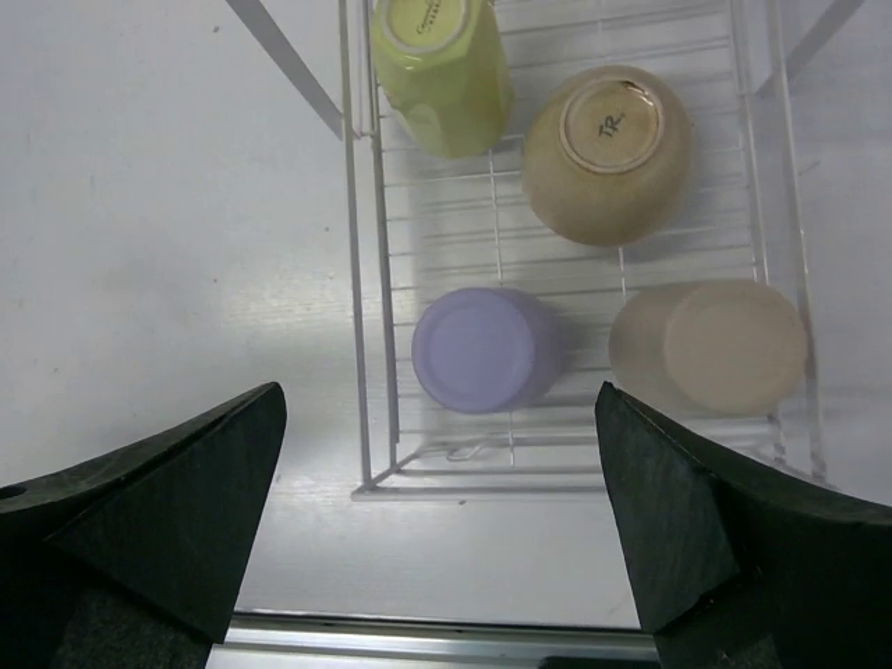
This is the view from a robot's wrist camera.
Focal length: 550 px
Question: Width of the tan speckled rounded dish @ column 608, row 149 greater than 4cm? Return a boolean.
Answer: True

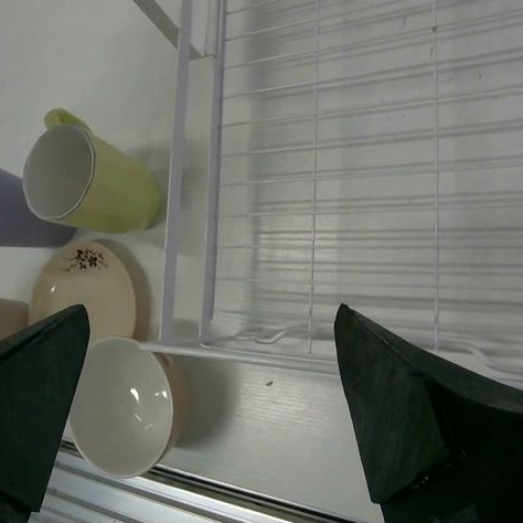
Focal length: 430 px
Question: Width of the mug @ column 126, row 193 greater than 17cm? Return a boolean.
Answer: False

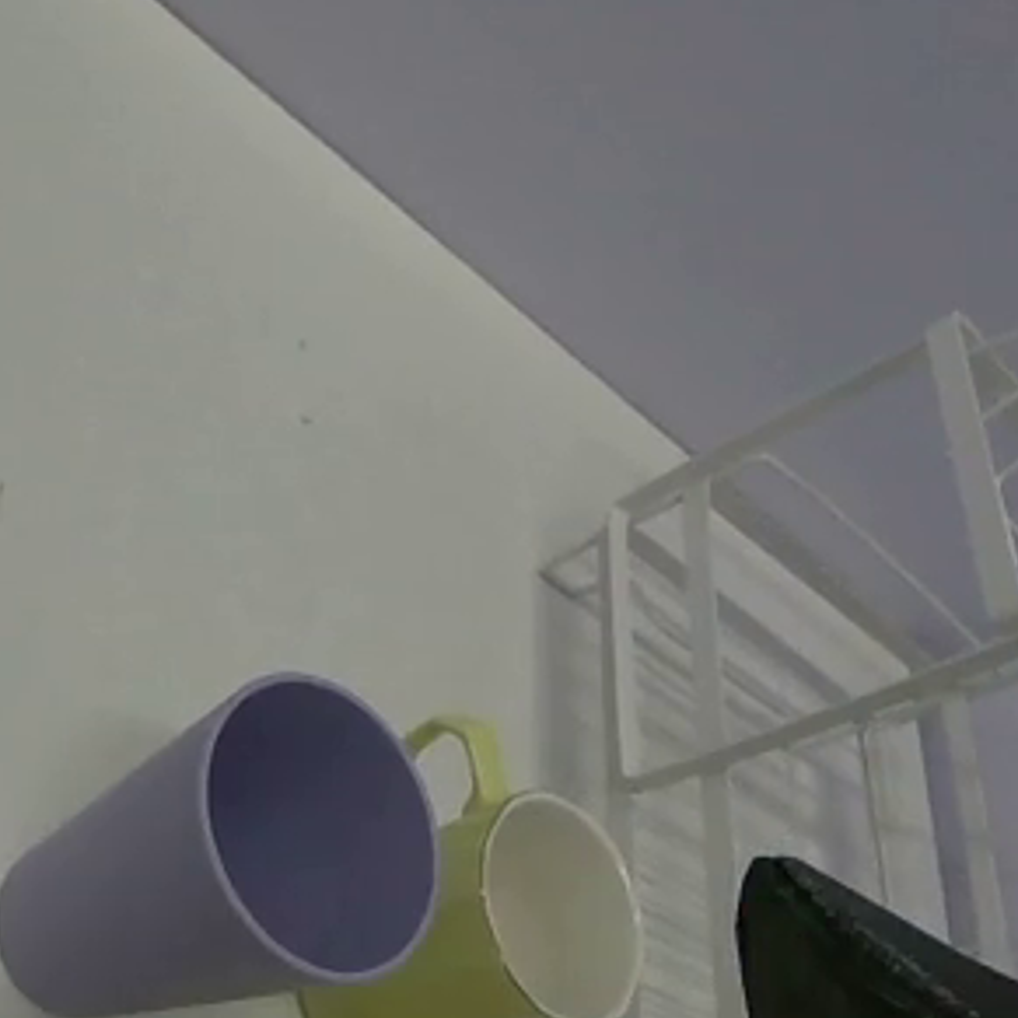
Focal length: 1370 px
Question: Width of the lavender tumbler greater than 5.6cm? Return a boolean.
Answer: True

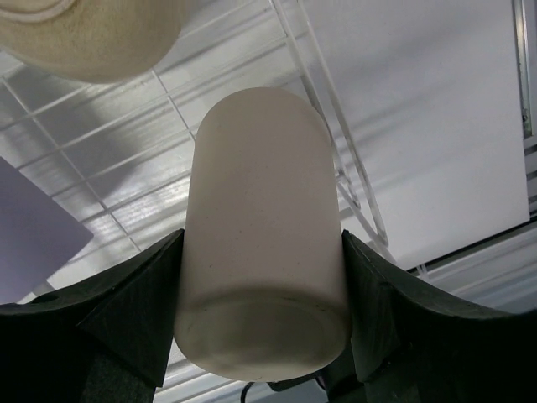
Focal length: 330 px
Question: Width of the tan tumbler @ column 263, row 310 greater than 9cm? Return a boolean.
Answer: False

